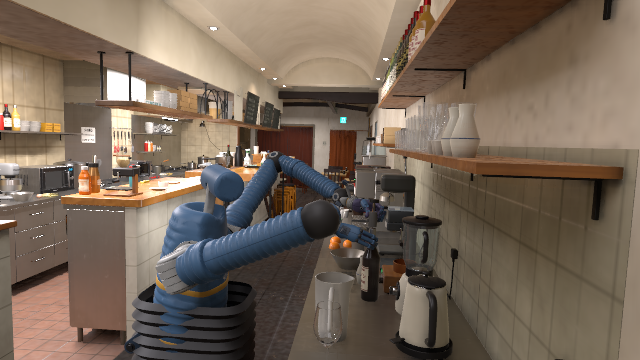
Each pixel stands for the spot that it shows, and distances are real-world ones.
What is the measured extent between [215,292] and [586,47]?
135.0 cm

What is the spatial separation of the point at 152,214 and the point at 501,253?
258.1 centimetres

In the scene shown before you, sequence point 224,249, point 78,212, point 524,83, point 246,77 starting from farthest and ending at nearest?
point 246,77 > point 78,212 > point 224,249 > point 524,83

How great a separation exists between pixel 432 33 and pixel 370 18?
311.0 centimetres

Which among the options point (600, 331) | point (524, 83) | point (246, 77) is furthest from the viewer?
point (246, 77)

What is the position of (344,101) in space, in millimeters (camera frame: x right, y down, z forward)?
(469, -1503, 7940)

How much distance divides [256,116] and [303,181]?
421.6 centimetres

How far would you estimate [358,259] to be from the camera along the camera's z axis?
209.2 cm

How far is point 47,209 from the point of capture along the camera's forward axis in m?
4.181

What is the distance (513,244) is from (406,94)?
5.331 feet

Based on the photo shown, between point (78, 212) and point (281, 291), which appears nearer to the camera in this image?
point (78, 212)

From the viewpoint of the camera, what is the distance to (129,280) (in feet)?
9.521

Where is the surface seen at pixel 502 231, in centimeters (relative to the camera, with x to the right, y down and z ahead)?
(53.9, 15.2, 122.5)

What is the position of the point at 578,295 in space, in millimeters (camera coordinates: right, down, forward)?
(505, 225, 810)

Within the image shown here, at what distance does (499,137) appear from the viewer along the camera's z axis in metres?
1.282

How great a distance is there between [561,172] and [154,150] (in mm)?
7415

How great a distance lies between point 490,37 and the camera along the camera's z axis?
1.190m

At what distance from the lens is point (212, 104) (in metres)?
4.926

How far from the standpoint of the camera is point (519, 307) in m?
1.084

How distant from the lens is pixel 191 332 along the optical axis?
4.888 feet

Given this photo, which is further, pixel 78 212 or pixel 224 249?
pixel 78 212

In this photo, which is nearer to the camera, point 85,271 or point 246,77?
point 85,271

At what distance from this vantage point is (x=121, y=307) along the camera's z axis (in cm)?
293.6
